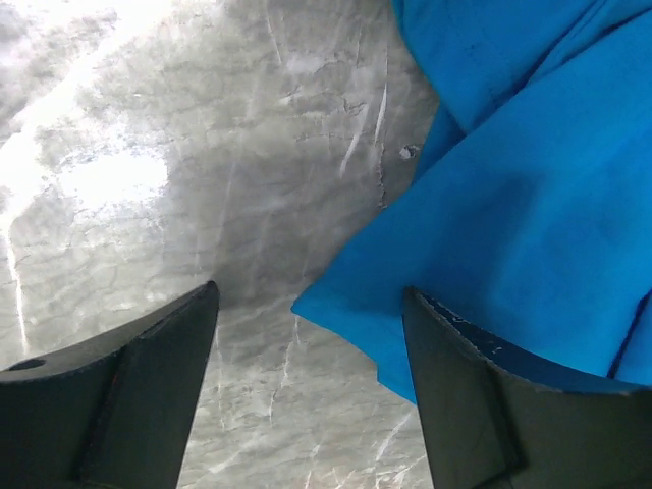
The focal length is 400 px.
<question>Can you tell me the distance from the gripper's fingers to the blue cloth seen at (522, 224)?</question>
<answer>7.6 cm</answer>
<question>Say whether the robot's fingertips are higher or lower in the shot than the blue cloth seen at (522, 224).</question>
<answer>lower</answer>
